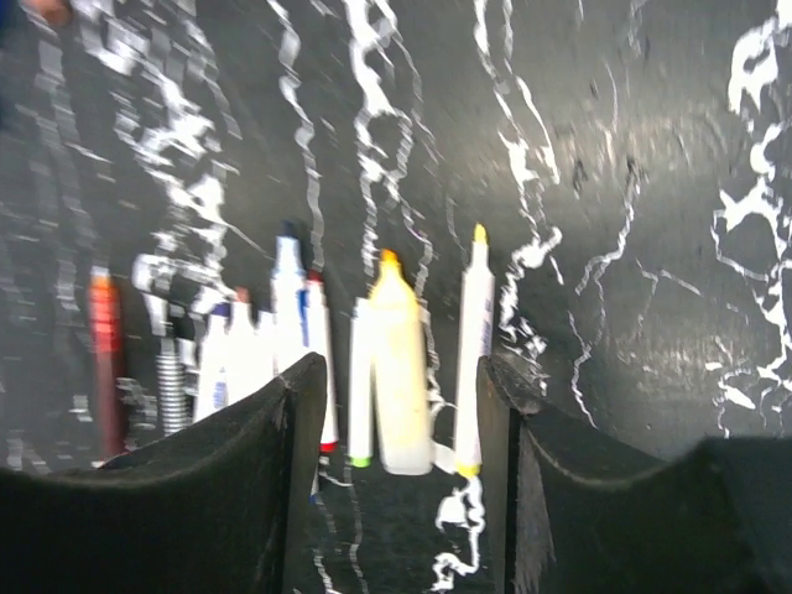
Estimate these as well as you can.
- Say whether the thin dark red pen is left of the gripper. Write 1 for yes and 0 for no.
- 1
- What forward distance along the approach axis separates the fingertips from the thin dark red pen? Roughly is fine. Tell me briefly.
- 11cm.
